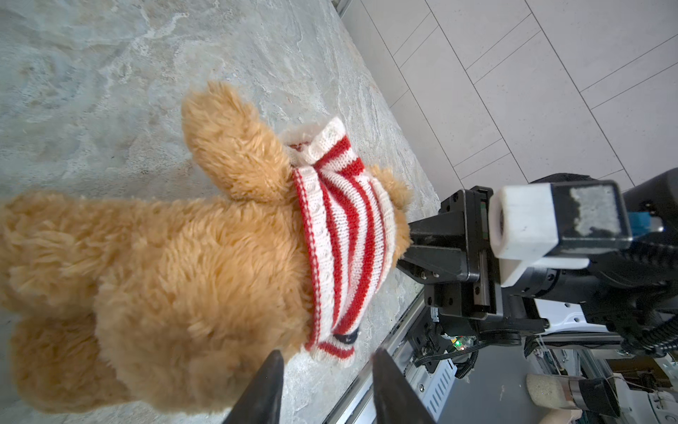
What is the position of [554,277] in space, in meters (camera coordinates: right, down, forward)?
(0.187, 0.040, 0.194)

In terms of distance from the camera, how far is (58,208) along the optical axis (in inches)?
3.98

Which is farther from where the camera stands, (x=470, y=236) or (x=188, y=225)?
(x=470, y=236)

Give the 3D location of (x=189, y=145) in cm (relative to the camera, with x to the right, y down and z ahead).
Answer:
(-6.4, -3.5, 11.1)

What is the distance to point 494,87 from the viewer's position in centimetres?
54.0

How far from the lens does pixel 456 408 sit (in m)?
0.399

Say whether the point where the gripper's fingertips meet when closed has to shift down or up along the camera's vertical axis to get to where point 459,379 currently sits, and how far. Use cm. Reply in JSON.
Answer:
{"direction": "down", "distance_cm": 21.0}

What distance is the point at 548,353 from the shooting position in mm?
682

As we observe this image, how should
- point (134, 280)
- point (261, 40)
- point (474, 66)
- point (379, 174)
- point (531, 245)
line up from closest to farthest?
point (134, 280), point (531, 245), point (379, 174), point (261, 40), point (474, 66)

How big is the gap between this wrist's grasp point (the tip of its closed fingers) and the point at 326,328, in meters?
0.028

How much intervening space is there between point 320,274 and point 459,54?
67.9 centimetres

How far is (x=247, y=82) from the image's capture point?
0.380 m

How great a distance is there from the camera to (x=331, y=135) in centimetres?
14.1

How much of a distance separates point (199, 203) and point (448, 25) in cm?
71.0

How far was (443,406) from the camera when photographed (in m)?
0.385

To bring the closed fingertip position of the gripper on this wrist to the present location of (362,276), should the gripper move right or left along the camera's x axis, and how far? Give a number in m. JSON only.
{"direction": "right", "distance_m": 0.020}

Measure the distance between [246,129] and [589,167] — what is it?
68.9 centimetres

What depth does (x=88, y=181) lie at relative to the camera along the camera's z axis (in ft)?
0.734

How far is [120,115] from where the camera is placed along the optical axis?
0.847 ft

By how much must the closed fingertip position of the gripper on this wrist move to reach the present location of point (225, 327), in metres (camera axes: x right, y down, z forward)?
(-0.044, -0.008, 0.012)

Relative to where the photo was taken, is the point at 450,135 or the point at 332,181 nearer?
the point at 332,181

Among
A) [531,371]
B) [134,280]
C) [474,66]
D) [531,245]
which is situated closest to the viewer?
[134,280]

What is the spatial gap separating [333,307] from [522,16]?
0.686m

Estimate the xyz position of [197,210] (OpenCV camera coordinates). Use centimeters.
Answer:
(-6.1, -0.7, 11.2)

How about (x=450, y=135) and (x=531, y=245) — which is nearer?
(x=531, y=245)

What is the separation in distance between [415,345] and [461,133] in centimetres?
50.5

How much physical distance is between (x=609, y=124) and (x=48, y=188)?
82.9 centimetres
